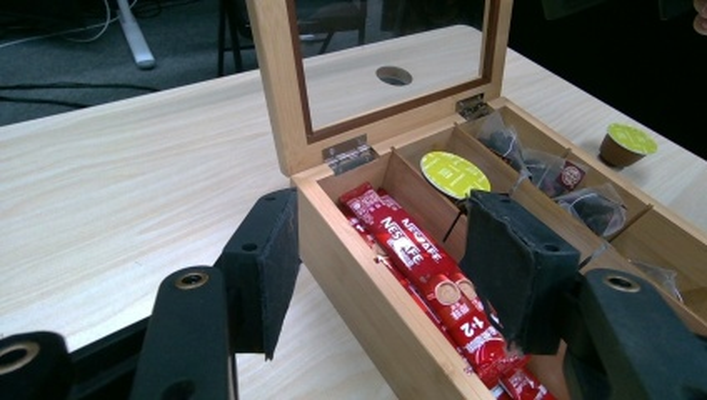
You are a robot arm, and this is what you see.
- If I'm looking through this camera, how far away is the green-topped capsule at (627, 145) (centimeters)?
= 38.6
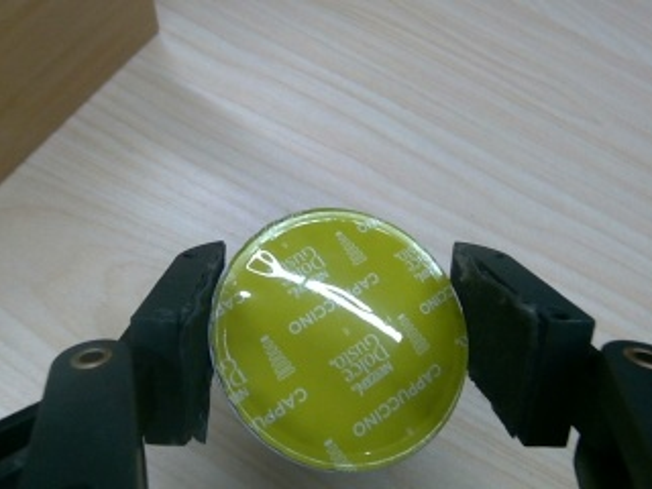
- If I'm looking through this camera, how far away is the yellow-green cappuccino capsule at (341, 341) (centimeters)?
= 7.5
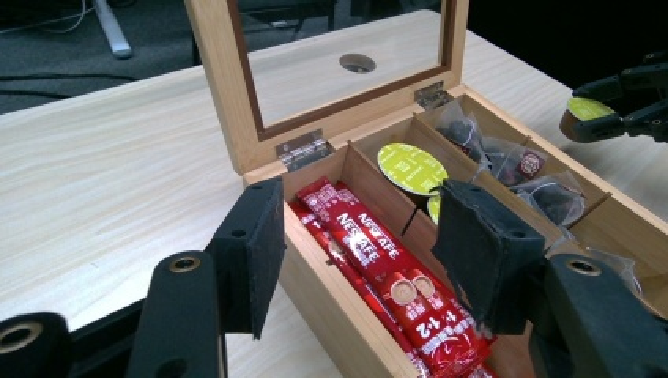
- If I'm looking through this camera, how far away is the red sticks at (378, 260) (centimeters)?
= 20.8
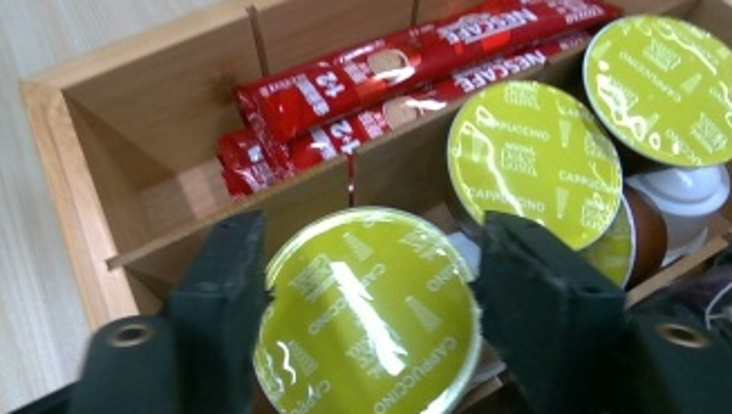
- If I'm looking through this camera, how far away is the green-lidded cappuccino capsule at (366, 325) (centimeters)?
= 8.8
